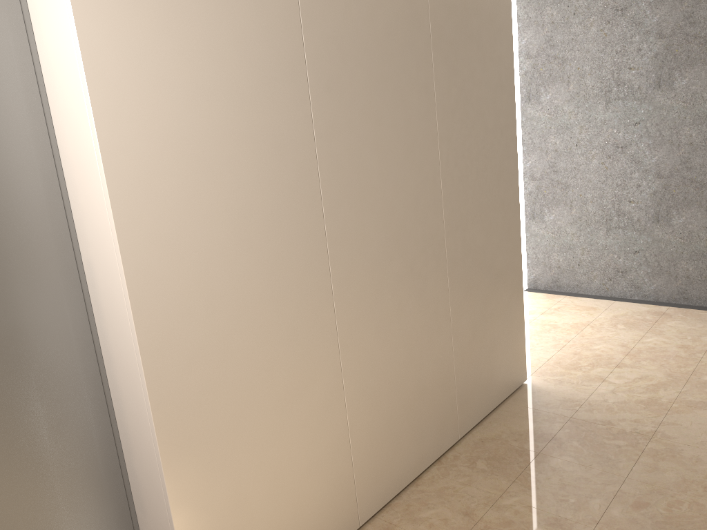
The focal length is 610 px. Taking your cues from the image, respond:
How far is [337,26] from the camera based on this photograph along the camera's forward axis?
2209mm

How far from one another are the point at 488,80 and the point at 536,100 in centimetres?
221

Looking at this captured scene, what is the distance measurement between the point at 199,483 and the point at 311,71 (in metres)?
1.41

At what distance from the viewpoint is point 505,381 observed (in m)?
3.48

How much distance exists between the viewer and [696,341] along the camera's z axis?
158 inches

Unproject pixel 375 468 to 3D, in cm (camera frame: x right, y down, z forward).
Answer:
(9, 86, 258)

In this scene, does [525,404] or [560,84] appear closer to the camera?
[525,404]

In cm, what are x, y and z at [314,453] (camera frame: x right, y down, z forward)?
(-15, 70, 228)

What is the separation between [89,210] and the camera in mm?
1682

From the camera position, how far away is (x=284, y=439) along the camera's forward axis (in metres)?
2.16

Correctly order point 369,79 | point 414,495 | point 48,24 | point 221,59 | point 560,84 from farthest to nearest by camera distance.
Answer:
point 560,84
point 414,495
point 369,79
point 221,59
point 48,24

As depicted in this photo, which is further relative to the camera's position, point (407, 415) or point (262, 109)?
point (407, 415)

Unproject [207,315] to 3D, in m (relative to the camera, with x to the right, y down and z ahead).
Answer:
(-0.44, 0.15, 1.87)

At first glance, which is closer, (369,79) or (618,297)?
(369,79)

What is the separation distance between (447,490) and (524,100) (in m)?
3.54

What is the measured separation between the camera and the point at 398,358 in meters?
2.65

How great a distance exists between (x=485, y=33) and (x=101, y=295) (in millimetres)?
2227

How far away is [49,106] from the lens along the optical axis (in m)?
1.68

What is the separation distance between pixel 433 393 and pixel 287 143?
1.44 meters

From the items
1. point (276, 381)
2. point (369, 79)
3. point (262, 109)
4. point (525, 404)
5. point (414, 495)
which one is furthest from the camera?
point (525, 404)

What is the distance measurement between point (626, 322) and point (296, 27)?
3477mm

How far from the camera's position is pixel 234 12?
1.86 m

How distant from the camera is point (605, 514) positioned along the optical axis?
8.10 feet
